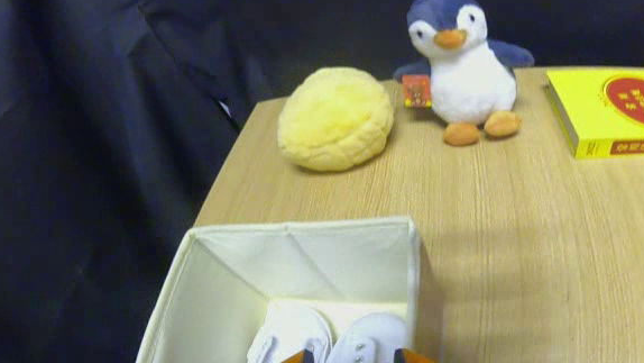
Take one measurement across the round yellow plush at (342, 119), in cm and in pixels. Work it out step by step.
Real size ≈ 15.2 cm
Edge pixels: (278, 119), (393, 119)
Size in pixels = 393 - 278 = 115 px
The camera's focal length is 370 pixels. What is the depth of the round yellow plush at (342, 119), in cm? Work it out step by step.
Distance from the camera = focal length · real size / size in pixels = 370 · 15.2 / 115 = 48.9 cm
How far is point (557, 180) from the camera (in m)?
0.405
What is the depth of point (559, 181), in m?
0.403
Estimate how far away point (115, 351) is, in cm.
72.4
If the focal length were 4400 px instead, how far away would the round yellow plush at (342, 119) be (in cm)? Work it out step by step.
Distance from the camera = focal length · real size / size in pixels = 4400 · 15.2 / 115 = 581.6 cm
